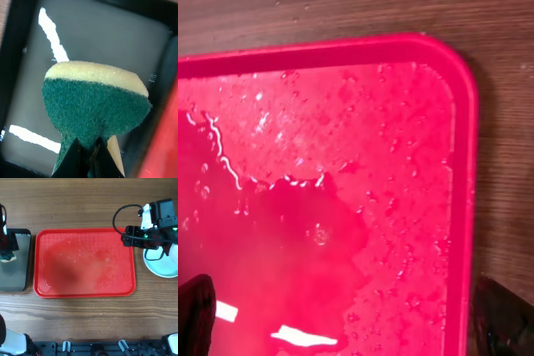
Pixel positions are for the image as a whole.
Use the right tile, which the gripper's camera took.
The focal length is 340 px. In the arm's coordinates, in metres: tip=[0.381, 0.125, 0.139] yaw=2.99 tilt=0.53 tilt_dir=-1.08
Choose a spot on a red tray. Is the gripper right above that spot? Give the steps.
Red tray: at (465, 191)
Spot straight below the gripper: (413, 215)
Offset right in the picture ≈ 0.035 m
Offset up in the picture ≈ 0.018 m
Picture right, in the arm's axes = (cos(yaw), sin(yaw)) = (cos(2.99), sin(2.99)) = (-0.989, 0.151)
Picture up, in the arm's axes = (-sin(yaw), cos(yaw)) = (-0.151, -0.989)
Move = offset right × picture right + offset up × picture up = 0.035 × (-0.989, 0.151) + 0.018 × (-0.151, -0.989) = (-0.037, -0.013) m
Target = tip + move = (0.381, 0.125) + (-0.037, -0.013) = (0.344, 0.112) m
Length of the move = √((-0.037)² + (-0.013)²) = 0.039 m
Lined up (within 0.02 m)? 0.039 ≥ 0.02, so no
